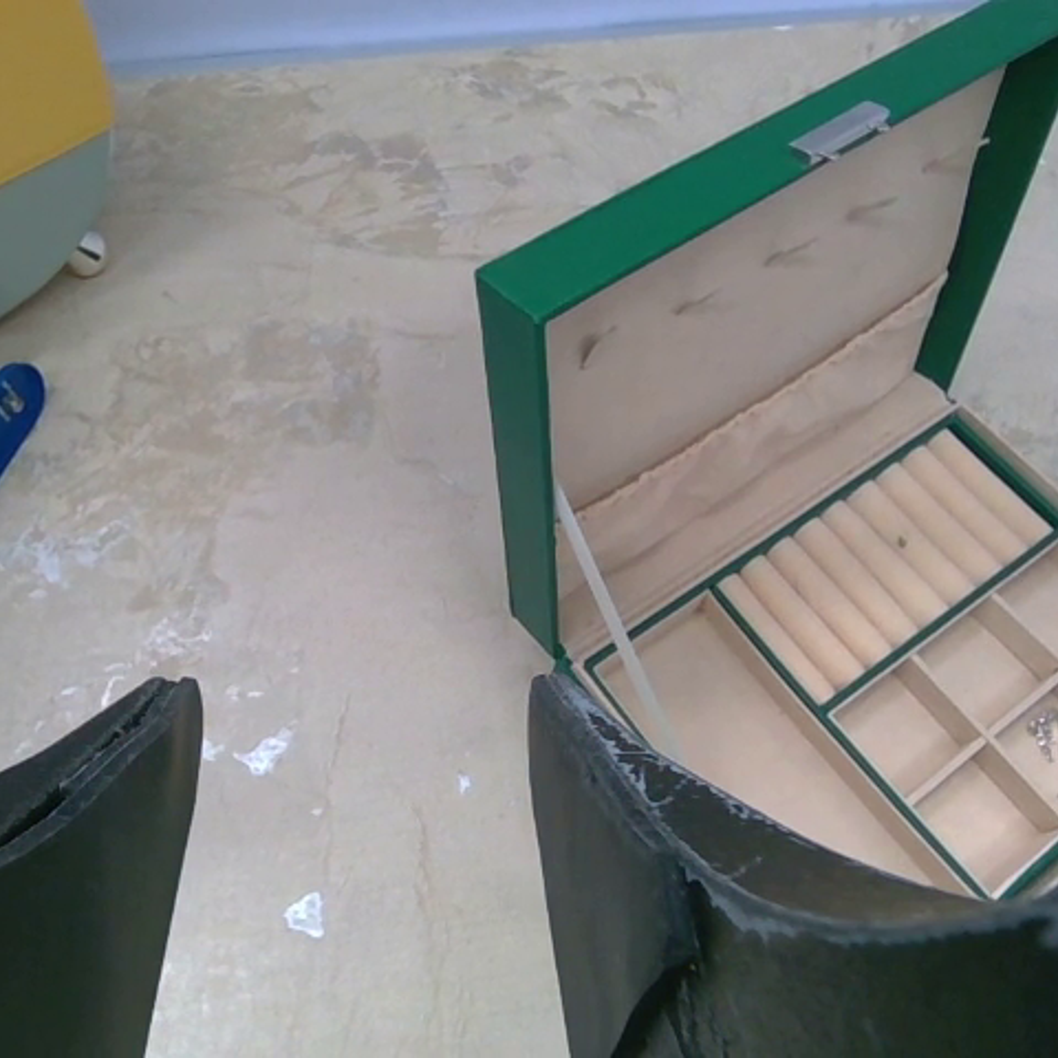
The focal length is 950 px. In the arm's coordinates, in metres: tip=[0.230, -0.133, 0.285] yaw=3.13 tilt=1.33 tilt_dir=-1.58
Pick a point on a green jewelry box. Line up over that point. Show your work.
Green jewelry box: pixel (821, 589)
Where the gripper would land: (392, 919)
Offset right in the image ≈ 0.177 m
Offset up in the image ≈ 0.120 m
Image right, in the arm's axes = (cos(yaw), sin(yaw)) = (cos(3.13), sin(3.13)) = (-1.000, 0.012)
Image up, in the arm's axes = (-sin(yaw), cos(yaw)) = (-0.012, -1.000)
Move = offset right · image right + offset up · image up = 0.177 · (-1.000, 0.012) + 0.120 · (-0.012, -1.000) = (-0.178, -0.118) m
New position = tip + move = (0.230, -0.133) + (-0.178, -0.118) = (0.052, -0.251) m
Distance to move = √((-0.178)² + (-0.118)²) = 0.214 m
Lined up already (within 0.02 m)? 0.214 ≥ 0.02, so no
